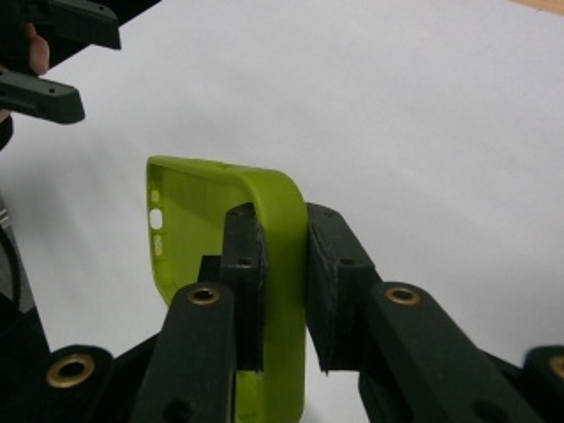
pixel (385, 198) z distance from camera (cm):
28.6
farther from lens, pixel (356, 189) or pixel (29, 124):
pixel (29, 124)
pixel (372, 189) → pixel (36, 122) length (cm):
39.5
